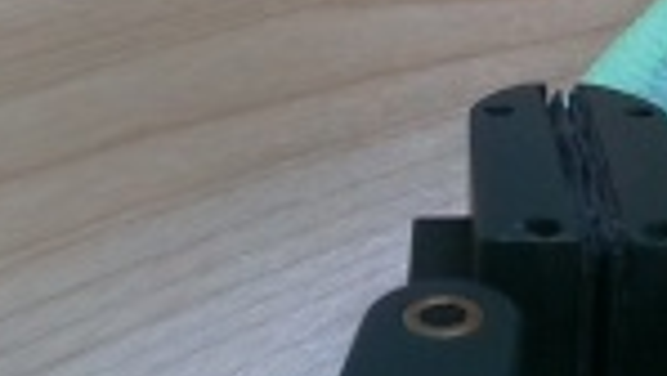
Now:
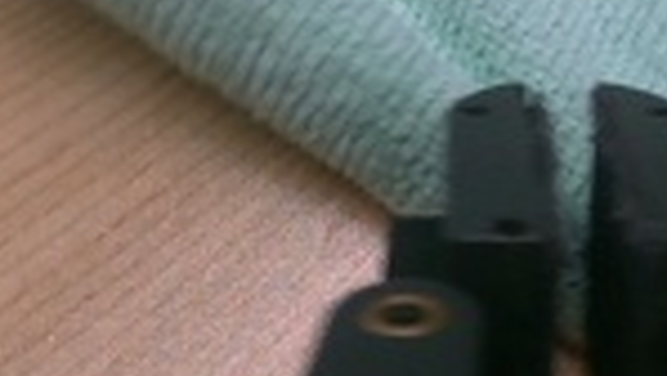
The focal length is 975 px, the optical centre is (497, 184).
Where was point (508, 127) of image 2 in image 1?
on the gripper
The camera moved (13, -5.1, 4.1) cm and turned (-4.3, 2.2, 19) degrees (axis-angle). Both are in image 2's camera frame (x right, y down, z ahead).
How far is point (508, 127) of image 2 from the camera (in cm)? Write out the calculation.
Match in image 1: it moves with the camera, so can't triangulate
Depth by eye ≈ 9.4 cm
